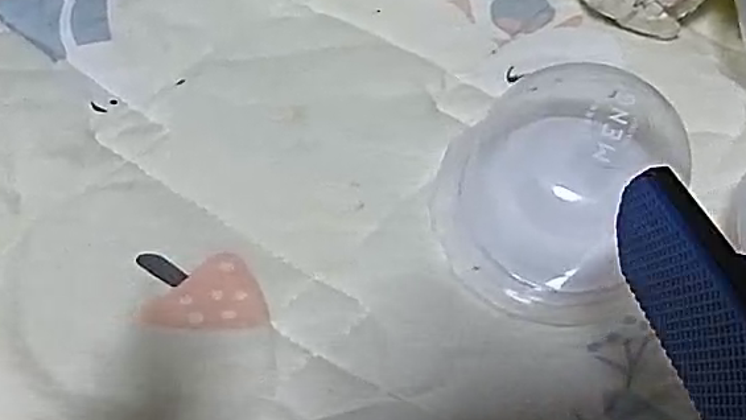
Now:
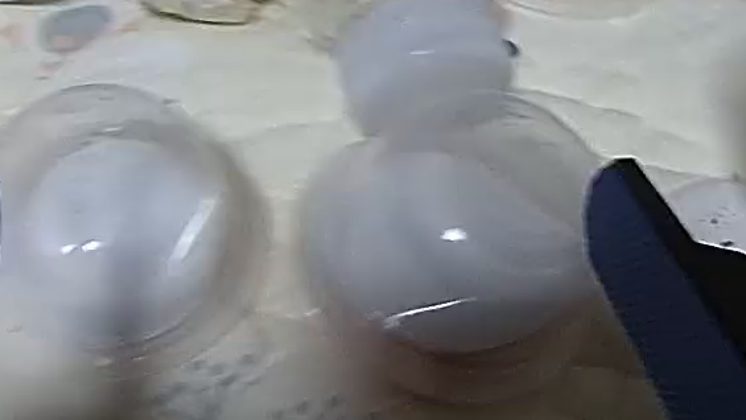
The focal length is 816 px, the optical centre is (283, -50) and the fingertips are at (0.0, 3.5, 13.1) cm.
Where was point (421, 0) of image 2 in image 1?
out of view
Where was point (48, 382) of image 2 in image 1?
[496, 317]
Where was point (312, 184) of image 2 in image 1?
[740, 187]
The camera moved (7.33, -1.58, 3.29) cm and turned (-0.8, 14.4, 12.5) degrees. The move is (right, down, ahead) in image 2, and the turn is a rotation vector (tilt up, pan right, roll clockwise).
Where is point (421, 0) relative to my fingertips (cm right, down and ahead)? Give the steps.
Same point in image 1: out of view, so can't triangulate
Estimated depth: about 17.7 cm
Right of the camera = (x - centre x) * depth / focal length = (421 - 283) * 17.7 / 816 = 3.0 cm
Down from the camera = (y - centre y) * depth / focal length = (0 - (-50)) * 17.7 / 816 = 1.1 cm
From the fingertips = (right, down, depth) - fingertips = (3.0, 1.1, 17.7) - (0.0, 3.5, 13.1) = (3.0, -2.4, 4.6) cm
Would closing now pinch that exact spot? no
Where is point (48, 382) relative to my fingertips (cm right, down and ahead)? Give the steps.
Same point in image 1: (496, 317)
Lens distortion: too large to triangulate
Estimated depth: about 15.2 cm
Right of the camera: about -5.0 cm
Down from the camera: about 9.3 cm
From the fingertips = (right, down, depth) - fingertips = (-5.0, 9.3, 15.2) - (0.0, 3.5, 13.1) = (-5.0, 5.8, 2.1) cm
Would closing now pinch that exact spot? no
